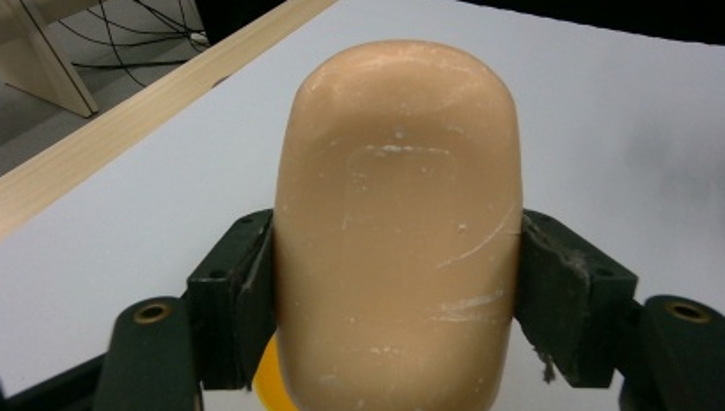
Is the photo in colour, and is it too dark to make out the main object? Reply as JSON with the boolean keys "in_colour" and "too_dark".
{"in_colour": true, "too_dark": false}
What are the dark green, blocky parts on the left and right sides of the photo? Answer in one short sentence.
They are the jaws of a gripper.
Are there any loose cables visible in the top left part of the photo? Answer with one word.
Yes
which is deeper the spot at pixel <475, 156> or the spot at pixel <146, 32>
The spot at pixel <146, 32>
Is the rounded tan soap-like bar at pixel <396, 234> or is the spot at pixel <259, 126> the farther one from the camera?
The spot at pixel <259, 126>
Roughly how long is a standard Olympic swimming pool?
50 metres
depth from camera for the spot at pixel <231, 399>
About 18 cm
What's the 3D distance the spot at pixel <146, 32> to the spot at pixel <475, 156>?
About 295 cm
